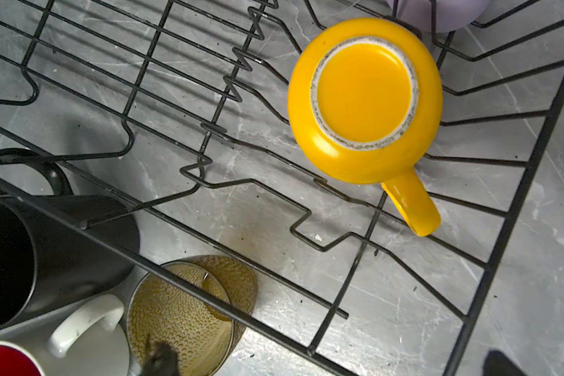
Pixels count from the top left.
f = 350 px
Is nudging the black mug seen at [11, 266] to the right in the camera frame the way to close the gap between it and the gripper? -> yes
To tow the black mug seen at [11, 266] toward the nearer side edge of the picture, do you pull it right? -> no
